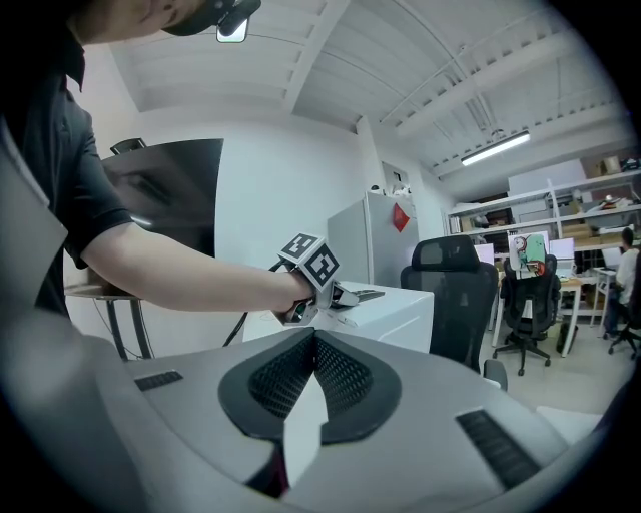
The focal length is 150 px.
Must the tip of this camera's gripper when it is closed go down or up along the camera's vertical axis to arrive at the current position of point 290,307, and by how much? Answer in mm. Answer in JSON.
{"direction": "down", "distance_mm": 38}

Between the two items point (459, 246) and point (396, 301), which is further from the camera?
point (459, 246)

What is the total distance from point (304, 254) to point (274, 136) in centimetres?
156.0

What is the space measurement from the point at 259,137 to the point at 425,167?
3024 millimetres

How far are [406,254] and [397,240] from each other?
0.420ft

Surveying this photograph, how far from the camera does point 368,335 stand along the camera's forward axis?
0.841 ft

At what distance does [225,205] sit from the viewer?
40.65 inches

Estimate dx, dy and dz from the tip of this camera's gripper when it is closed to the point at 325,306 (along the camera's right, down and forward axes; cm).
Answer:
(1.8, 4.0, 15.5)

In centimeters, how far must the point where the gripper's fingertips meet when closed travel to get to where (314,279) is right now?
12.7

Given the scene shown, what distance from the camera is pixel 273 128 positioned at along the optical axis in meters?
1.22

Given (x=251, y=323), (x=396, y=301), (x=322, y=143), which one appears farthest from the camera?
(x=322, y=143)

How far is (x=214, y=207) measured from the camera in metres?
0.54

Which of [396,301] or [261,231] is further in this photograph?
[261,231]

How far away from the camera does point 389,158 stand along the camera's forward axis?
1504mm

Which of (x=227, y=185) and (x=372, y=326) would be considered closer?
(x=372, y=326)

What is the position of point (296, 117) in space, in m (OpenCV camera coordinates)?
(-0.240, -1.511, 1.326)

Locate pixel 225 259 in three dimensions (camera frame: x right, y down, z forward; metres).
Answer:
(-0.685, 0.035, 1.014)

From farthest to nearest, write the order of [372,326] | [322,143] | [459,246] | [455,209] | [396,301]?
[455,209] > [322,143] > [459,246] > [396,301] > [372,326]

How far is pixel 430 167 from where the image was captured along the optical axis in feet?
8.19

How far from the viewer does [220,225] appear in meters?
1.01

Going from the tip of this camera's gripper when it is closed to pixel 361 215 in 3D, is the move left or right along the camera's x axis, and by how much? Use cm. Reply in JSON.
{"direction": "right", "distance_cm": 27.0}

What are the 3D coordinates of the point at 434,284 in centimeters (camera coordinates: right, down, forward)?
(60.8, 15.7, 67.6)

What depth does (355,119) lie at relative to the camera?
155.9 cm

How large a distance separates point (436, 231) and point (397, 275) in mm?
2174

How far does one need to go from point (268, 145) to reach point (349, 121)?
1196 millimetres

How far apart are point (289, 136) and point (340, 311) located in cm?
165.1

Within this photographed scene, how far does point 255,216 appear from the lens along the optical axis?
1117 mm
